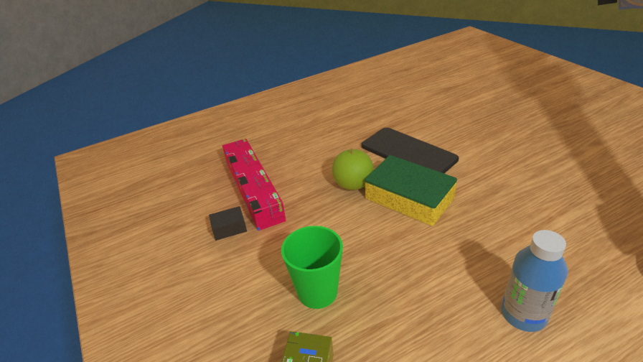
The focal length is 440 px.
Prompt: Which is nearer in depth, the box at [254, 184] or the cup at [311, 256]?
Response: the cup

Prompt: Tell me how far into the scene the spot at [373, 189] sits, measured from the camera. Roughly is fine. Write numbers in words.
Response: six hundred fifty-eight millimetres

Prompt: Please compute the straight-line distance between the phone at [409, 149] and the cup at [311, 256]. Roughly is fine. Write numbers in words.
Response: three hundred nine millimetres

